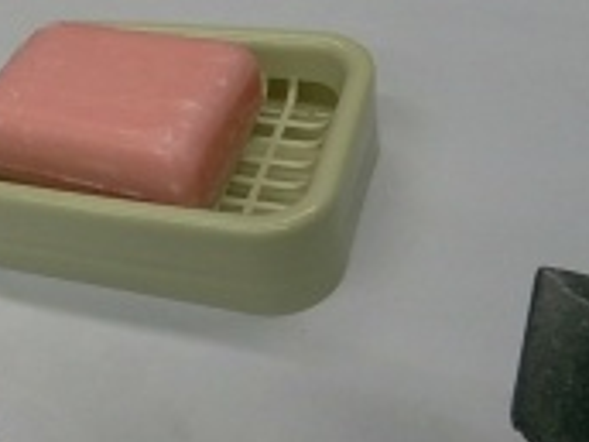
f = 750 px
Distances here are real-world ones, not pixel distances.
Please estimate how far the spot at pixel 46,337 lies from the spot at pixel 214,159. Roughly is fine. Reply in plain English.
The distance is about 7cm.
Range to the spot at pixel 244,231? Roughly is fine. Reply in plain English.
It's 19cm away.
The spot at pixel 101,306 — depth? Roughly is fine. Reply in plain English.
Maybe 21cm.
